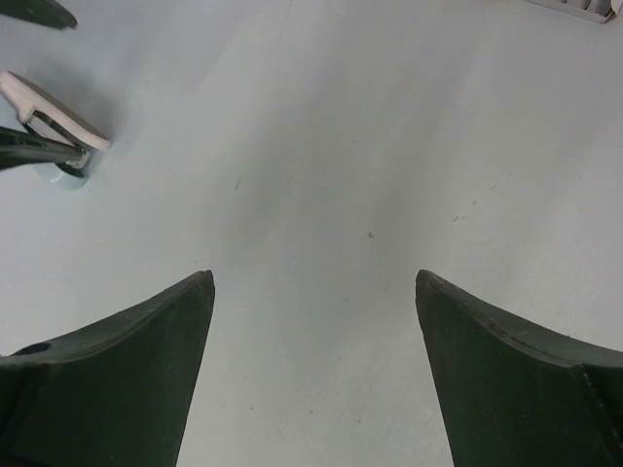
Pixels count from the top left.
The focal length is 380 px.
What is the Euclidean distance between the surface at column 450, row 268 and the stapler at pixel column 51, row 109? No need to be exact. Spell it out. Thirty-three centimetres.
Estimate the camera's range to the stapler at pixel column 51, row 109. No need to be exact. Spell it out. Thirty centimetres.
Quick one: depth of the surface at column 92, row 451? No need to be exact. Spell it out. Seven centimetres.
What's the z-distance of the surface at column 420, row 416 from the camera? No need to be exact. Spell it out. Twenty-four centimetres.
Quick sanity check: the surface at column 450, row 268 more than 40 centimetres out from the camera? No.
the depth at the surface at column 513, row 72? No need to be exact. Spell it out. Twenty-five centimetres.
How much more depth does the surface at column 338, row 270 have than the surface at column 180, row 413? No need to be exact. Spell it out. Fourteen centimetres.
